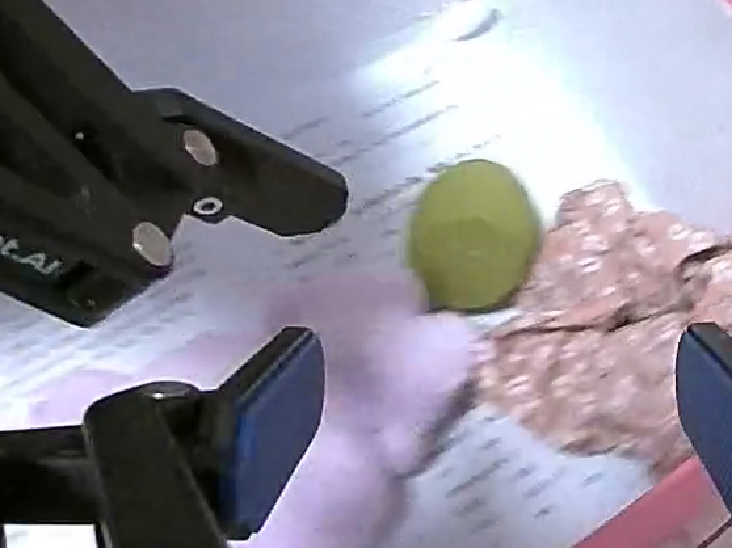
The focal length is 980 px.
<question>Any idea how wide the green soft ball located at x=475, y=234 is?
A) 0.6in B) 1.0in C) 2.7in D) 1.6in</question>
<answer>D</answer>
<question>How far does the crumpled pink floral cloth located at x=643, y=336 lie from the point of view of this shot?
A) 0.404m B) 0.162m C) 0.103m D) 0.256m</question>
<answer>D</answer>
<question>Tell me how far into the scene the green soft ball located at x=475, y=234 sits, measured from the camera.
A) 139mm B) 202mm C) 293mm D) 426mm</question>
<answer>C</answer>
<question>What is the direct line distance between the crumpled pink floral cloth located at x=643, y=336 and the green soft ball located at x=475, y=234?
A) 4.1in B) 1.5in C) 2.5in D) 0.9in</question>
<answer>C</answer>
